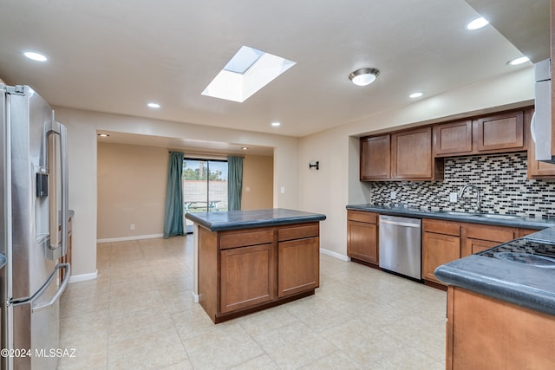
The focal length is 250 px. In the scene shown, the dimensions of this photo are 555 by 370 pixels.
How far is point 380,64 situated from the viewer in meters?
2.15

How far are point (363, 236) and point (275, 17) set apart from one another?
3.24m

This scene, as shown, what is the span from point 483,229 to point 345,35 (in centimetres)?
239

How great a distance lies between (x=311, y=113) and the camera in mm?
3596

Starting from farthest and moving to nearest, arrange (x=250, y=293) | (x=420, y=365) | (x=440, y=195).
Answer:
1. (x=440, y=195)
2. (x=250, y=293)
3. (x=420, y=365)

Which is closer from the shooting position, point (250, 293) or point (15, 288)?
point (15, 288)

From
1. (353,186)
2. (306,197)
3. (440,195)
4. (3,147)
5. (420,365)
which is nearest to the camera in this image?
(3,147)

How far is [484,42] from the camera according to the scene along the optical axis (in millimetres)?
1827

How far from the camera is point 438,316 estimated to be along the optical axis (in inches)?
94.0

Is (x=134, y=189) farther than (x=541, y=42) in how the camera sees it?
Yes

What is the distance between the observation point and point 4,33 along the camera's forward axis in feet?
5.52

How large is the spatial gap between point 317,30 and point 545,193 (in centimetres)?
295

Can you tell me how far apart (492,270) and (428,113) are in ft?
8.85

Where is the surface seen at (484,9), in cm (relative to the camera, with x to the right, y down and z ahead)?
(94, -80, 115)

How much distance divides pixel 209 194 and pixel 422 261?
5.07 metres

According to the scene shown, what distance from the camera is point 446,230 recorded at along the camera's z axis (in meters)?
2.90

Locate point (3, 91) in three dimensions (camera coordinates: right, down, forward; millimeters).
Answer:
(-1273, -435, 1175)

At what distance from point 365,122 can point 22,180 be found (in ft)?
12.5

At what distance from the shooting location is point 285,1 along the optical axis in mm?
1411

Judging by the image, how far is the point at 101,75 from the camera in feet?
7.72

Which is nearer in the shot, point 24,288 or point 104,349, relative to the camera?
point 24,288

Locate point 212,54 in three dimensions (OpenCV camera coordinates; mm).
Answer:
(-504, -1022, 1976)

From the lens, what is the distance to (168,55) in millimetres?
1992
